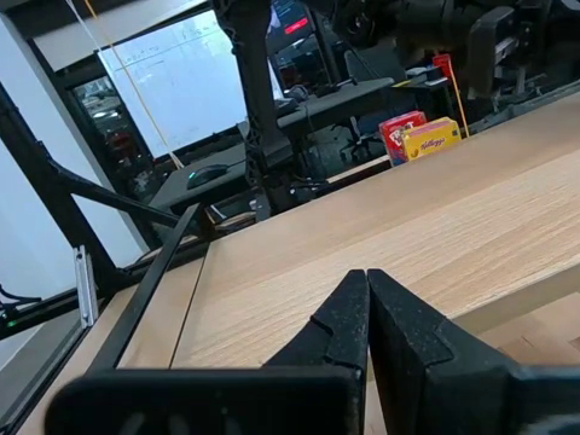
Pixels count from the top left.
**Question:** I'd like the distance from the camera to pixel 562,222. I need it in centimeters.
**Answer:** 15.0

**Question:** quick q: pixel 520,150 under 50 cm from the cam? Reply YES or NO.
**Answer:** YES.

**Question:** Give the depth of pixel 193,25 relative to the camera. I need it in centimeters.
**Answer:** 348.2

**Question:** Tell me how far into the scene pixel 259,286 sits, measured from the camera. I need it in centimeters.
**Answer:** 21.1

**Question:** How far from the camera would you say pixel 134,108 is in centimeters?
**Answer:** 355.1

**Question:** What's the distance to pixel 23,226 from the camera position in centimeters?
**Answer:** 261.8

